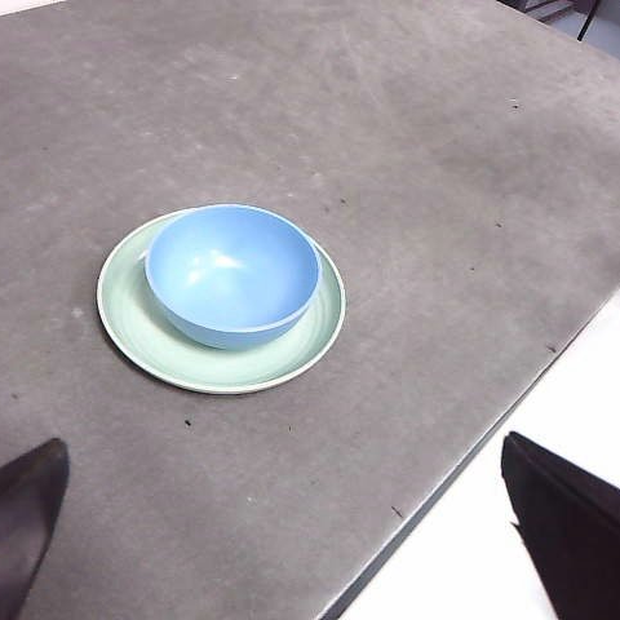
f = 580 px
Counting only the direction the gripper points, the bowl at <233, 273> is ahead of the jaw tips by 15.2 inches.
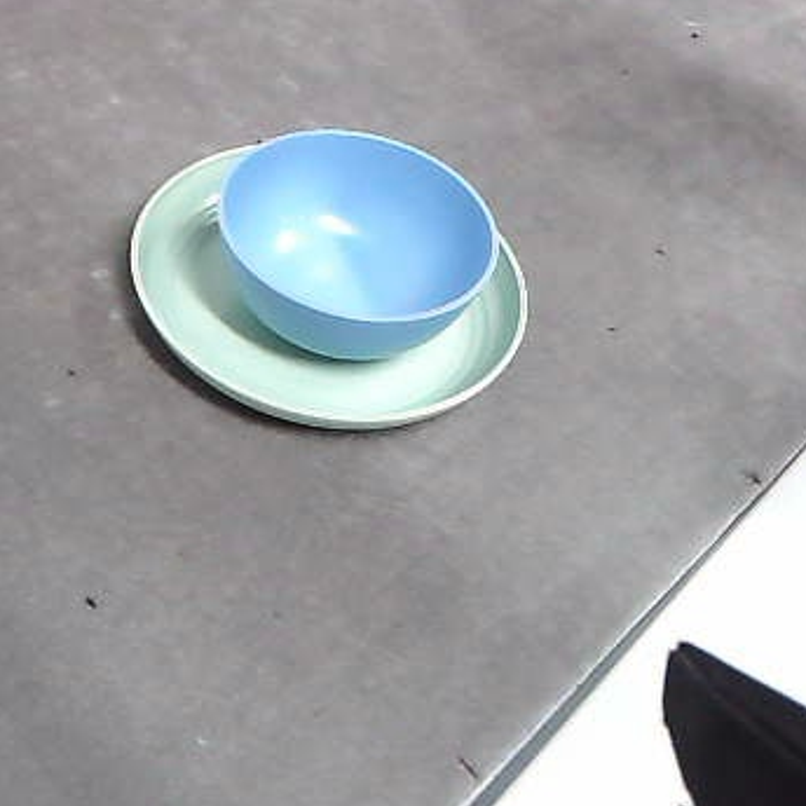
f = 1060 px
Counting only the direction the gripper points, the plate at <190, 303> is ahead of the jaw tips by 16.0 inches.
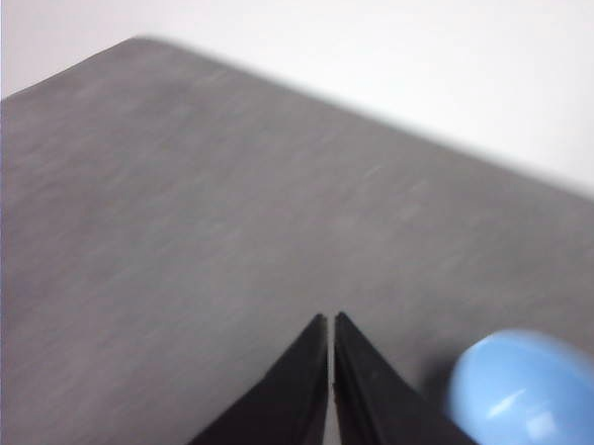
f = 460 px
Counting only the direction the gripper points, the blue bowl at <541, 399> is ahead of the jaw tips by 5.9 inches.
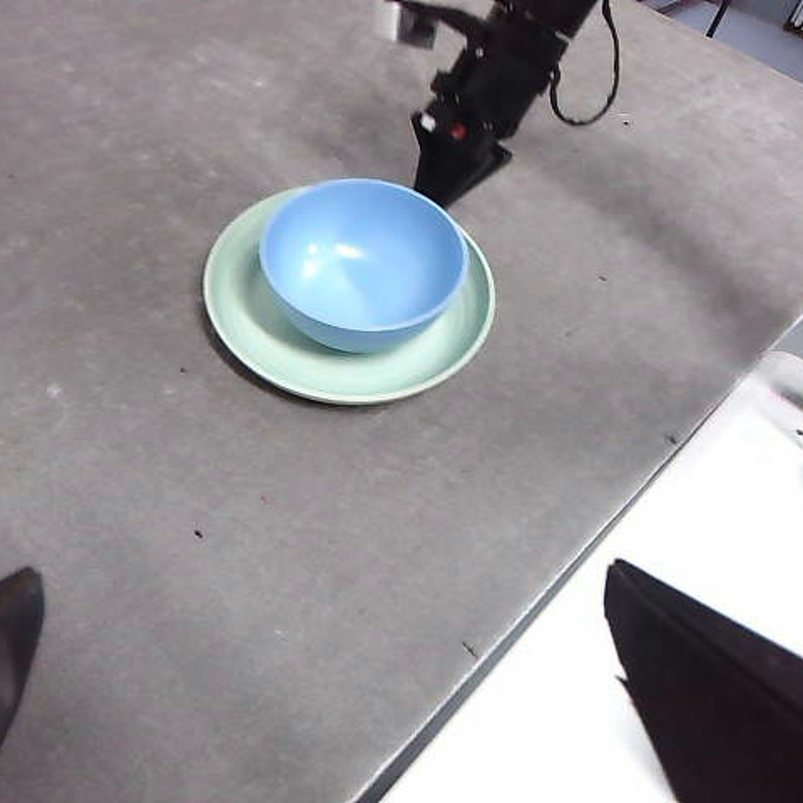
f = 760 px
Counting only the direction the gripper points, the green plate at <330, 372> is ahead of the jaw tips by 14.6 inches.
